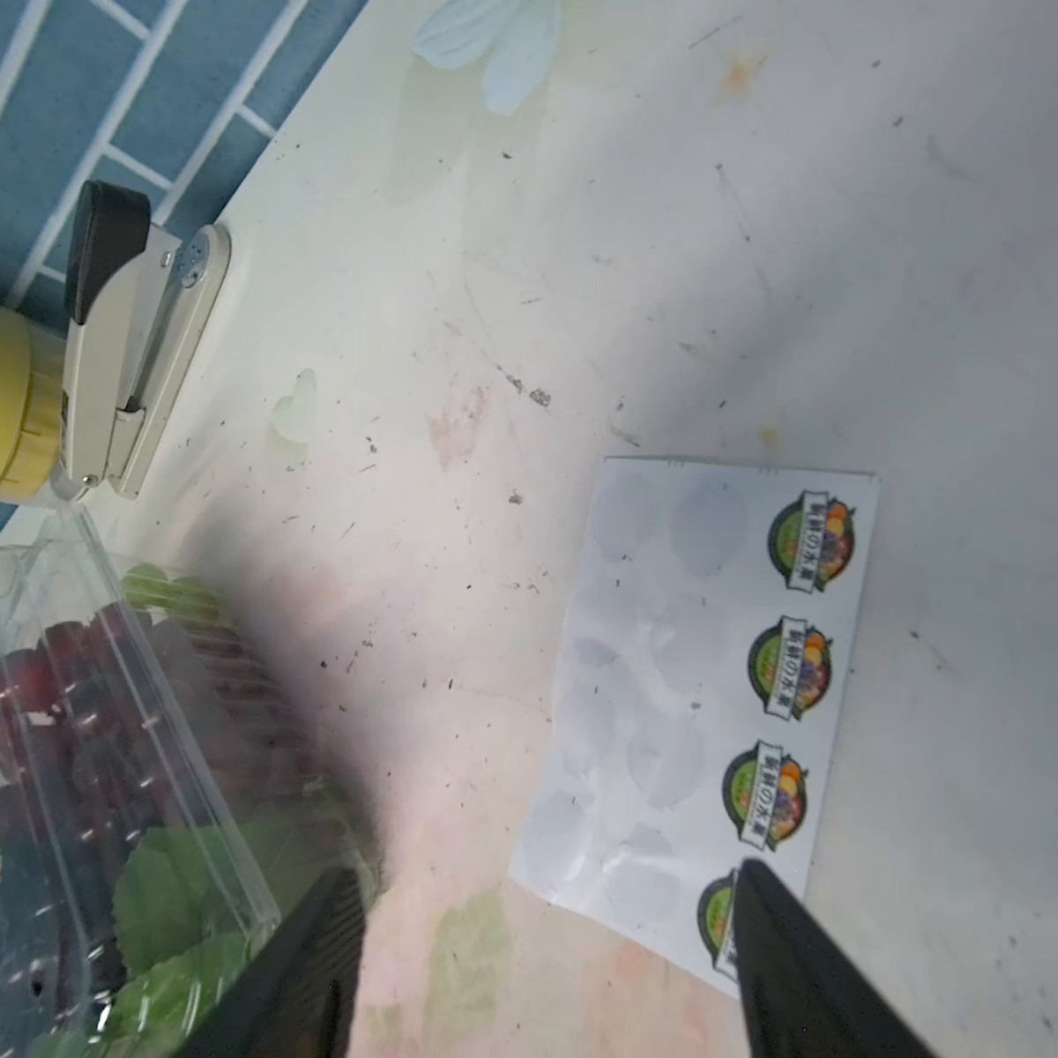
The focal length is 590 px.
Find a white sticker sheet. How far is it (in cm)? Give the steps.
Position in the image: (711, 696)
Edges: (555, 681), (835, 741)
Apparent size = √((835 − 555)² + (741 − 681)²) = 286 px
Actual size ≈ 7.7 cm
Distance from the camera = focal length × actual size / apparent size = 590 × 7.7 / 286 = 15.9 cm
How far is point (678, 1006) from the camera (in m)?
0.152
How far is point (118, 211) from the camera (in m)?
0.299
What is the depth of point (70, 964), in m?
0.156
